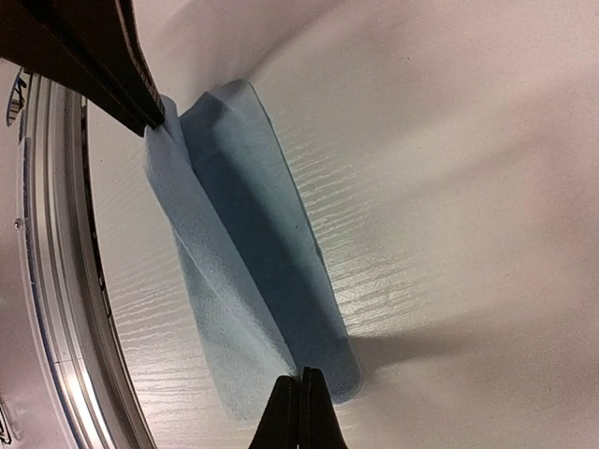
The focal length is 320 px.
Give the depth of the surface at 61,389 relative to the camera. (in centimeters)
18.0 cm

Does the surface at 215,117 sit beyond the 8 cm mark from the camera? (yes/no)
yes

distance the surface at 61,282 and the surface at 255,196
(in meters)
0.159 m

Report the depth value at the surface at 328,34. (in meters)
0.117 m

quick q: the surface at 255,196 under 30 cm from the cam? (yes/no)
yes

